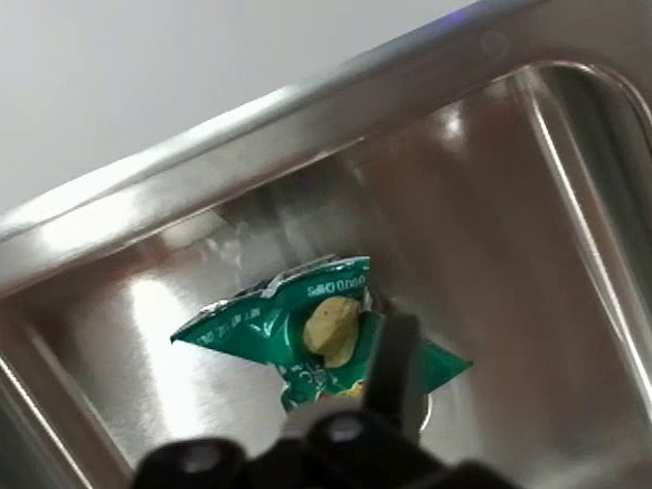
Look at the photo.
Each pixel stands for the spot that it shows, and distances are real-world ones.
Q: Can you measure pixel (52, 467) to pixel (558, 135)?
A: 36.6 cm
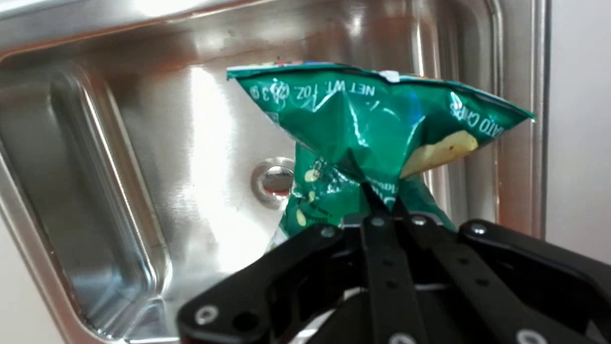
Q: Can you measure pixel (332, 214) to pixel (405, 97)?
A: 5.9 cm
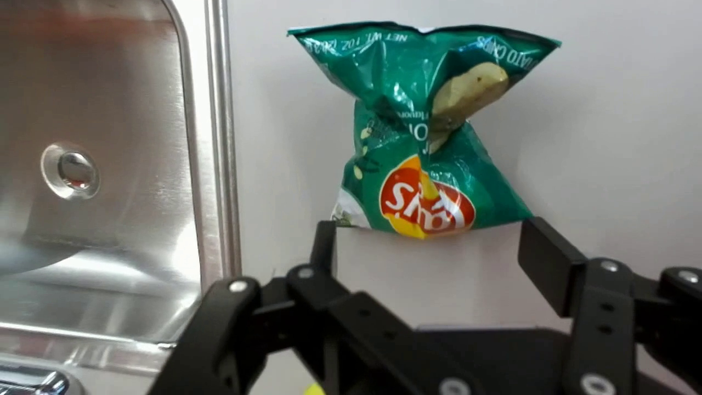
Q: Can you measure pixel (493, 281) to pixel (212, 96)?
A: 23.7 cm
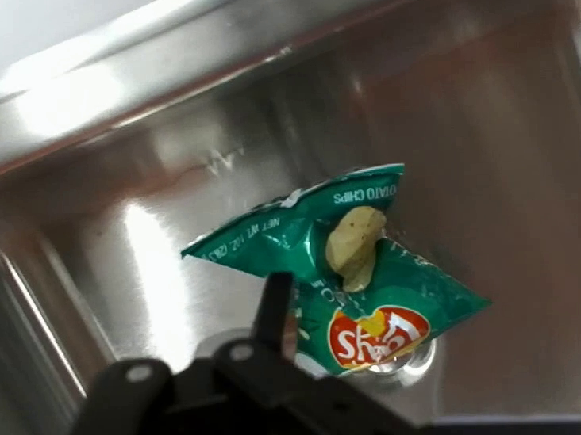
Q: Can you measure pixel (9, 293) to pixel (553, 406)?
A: 33.7 cm
